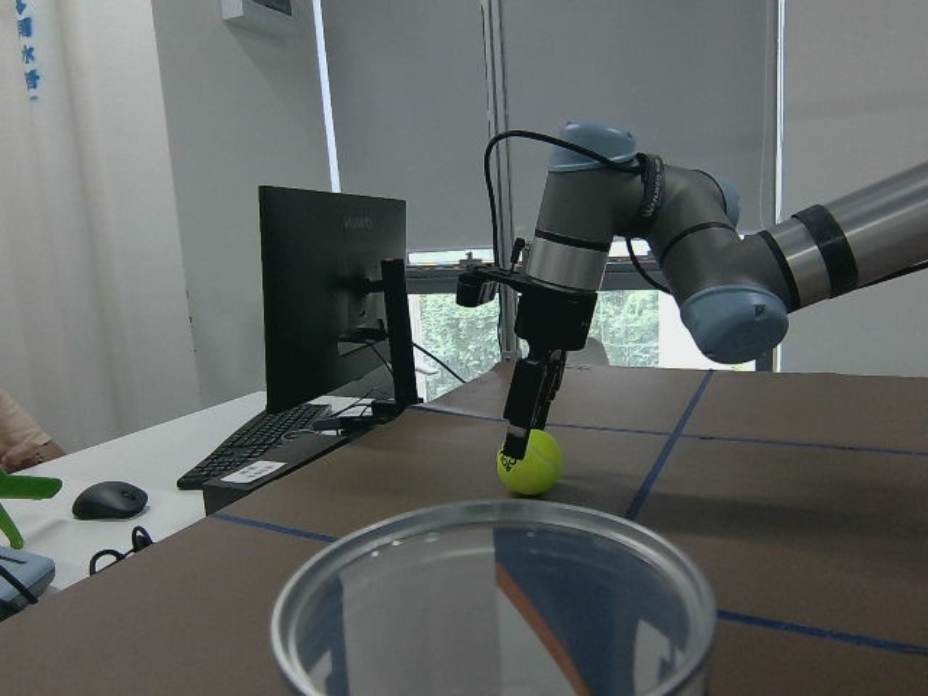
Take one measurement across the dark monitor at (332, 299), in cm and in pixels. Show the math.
Physical span ≈ 31.4 cm
Opposite edges: (332, 193), (332, 392)
Apparent span = 392 - 193 = 199 px
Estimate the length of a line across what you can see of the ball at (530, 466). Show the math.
Physical span ≈ 6.8 cm
Opposite edges: (504, 483), (560, 447)
Apparent span = √((560 - 504)² + (483 - 447)²) = 67 px
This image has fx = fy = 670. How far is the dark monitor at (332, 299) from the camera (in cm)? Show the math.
Depth = focal length · physical span / apparent span = 670 · 31.4 / 199 = 105.7 cm
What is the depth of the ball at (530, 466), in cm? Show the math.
Depth = focal length · physical span / apparent span = 670 · 6.8 / 67 = 68.0 cm
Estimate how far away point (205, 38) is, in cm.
218.1
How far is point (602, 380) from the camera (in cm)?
116.5
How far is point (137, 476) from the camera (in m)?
1.110
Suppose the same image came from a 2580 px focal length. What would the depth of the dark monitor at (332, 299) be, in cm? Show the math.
Depth = focal length · physical span / apparent span = 2580 · 31.4 / 199 = 407.1 cm
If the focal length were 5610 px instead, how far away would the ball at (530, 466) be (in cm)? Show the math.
Depth = focal length · physical span / apparent span = 5610 · 6.8 / 67 = 569.4 cm
